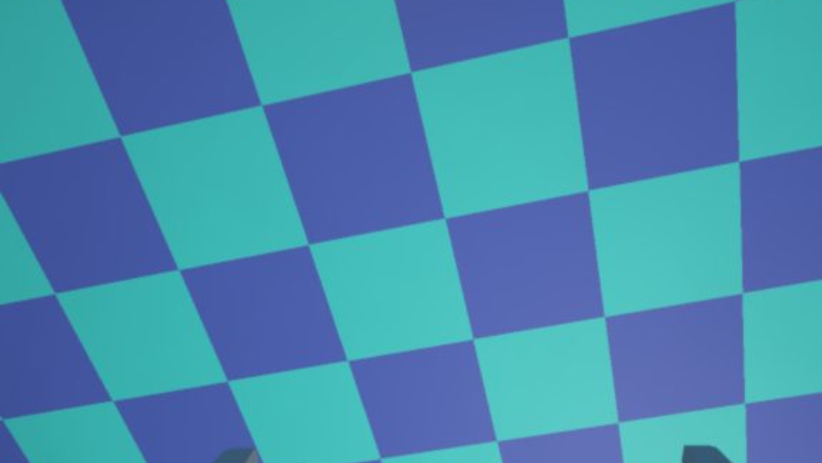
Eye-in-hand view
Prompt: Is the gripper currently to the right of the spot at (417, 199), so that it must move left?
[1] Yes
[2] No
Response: 1

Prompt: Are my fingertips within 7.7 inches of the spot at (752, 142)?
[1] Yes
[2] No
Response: 1

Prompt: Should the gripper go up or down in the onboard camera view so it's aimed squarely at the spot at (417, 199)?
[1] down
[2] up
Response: 2

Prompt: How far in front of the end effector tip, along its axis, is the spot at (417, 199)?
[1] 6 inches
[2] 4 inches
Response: 2

